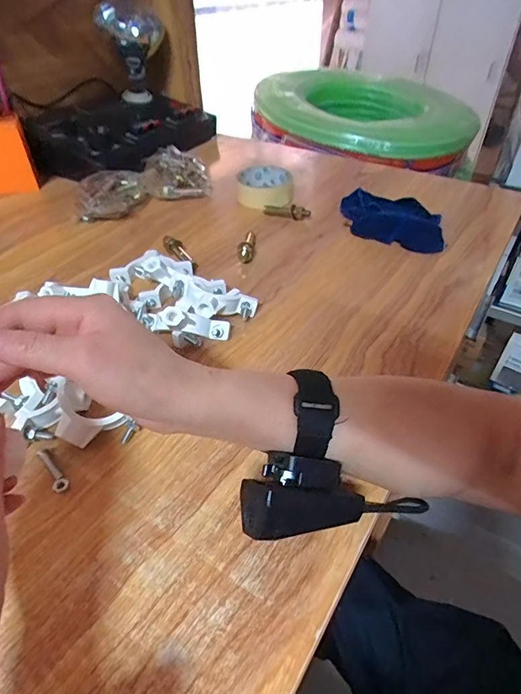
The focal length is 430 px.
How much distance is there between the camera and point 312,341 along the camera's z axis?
41.8 cm

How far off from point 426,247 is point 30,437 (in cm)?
48.1

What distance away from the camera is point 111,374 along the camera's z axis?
0.215 m

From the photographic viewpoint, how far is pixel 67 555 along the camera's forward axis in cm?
26.7

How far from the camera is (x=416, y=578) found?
39.70 inches

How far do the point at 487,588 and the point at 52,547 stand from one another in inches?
38.22

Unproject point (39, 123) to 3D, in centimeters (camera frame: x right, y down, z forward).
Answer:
(-37.3, -37.6, 73.0)

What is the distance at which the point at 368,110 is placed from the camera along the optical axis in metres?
1.246

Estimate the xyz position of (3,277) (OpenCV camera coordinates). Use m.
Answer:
(-0.303, -0.082, 0.511)

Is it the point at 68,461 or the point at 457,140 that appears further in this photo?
the point at 457,140

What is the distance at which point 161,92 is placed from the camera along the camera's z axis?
92.1cm

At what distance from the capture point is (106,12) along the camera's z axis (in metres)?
0.772

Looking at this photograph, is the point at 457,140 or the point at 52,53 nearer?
the point at 52,53

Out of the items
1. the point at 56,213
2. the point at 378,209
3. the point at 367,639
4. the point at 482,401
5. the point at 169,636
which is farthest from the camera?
the point at 56,213

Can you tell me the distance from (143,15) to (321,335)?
75.9 cm

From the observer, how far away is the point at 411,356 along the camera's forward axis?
398mm

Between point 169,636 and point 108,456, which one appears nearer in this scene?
point 169,636

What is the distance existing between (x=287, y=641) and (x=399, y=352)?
0.834 feet

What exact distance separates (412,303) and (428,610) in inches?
13.61

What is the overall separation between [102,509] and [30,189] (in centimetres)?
58.8

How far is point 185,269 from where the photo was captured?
0.483 metres

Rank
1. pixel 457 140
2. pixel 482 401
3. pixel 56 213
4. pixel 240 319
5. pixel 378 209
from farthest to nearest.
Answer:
pixel 457 140
pixel 56 213
pixel 378 209
pixel 240 319
pixel 482 401

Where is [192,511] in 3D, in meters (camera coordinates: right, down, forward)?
(-0.045, 0.109, 0.287)
